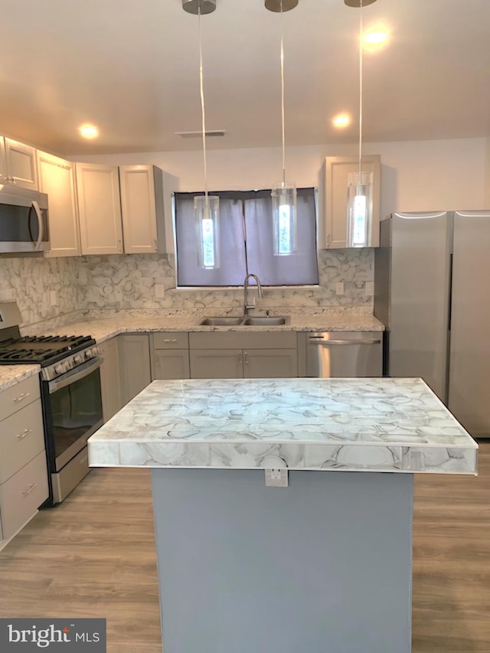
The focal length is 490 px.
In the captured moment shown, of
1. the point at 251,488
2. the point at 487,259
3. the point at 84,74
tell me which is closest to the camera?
the point at 251,488

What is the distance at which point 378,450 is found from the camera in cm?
144

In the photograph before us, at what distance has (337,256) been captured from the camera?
4.44 metres

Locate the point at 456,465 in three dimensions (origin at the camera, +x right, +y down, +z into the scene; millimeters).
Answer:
(605, 398, 1412)

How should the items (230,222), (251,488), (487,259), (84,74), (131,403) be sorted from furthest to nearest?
(230,222), (487,259), (84,74), (131,403), (251,488)

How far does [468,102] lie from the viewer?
3.13 meters

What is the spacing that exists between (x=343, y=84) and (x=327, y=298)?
82.5 inches

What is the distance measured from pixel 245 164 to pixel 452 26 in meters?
2.51

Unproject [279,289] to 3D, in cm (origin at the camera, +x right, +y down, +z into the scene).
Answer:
(31, -34, 453)

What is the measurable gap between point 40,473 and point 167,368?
1436 millimetres

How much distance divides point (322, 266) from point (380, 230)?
601 mm

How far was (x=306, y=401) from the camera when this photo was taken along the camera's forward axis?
1887mm

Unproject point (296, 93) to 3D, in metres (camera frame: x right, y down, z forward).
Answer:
(0.30, -1.35, 2.87)

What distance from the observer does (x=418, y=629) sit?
1.98m

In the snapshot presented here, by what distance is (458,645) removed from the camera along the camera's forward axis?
1895 mm

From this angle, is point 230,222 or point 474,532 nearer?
point 474,532

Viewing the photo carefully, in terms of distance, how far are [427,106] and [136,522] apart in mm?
3141

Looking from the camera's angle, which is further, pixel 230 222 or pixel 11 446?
pixel 230 222

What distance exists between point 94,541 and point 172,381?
1.07 metres

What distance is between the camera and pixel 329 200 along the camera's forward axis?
4102mm

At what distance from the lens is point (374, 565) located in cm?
160

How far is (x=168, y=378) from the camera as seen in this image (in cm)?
414

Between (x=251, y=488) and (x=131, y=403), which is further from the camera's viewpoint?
(x=131, y=403)
